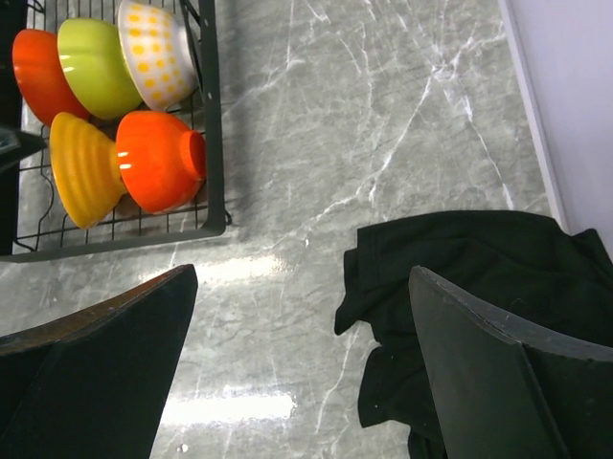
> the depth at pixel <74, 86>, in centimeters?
approx. 40 cm
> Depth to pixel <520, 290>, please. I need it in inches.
approx. 14 in
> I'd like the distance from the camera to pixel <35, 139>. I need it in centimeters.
approx. 35 cm
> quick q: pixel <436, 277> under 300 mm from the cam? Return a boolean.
true
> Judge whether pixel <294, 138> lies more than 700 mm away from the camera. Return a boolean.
false
